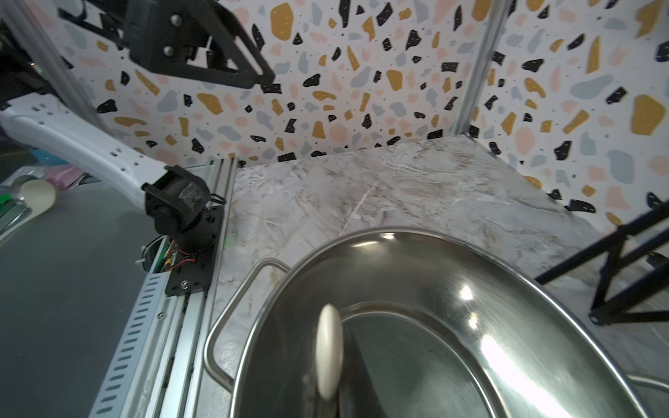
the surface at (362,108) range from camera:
0.69 m
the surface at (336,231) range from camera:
0.48 m
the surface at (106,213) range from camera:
0.54 m
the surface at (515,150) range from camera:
0.61 m
